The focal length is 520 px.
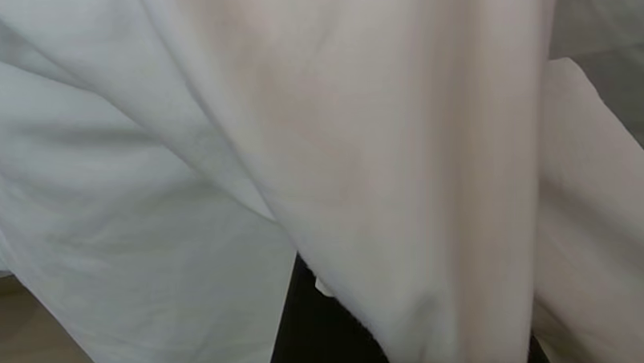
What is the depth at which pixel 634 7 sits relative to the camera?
1.052 feet

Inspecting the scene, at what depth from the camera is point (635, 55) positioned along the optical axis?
349 millimetres

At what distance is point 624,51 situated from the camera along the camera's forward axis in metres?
0.346

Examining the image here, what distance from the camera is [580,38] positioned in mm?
342
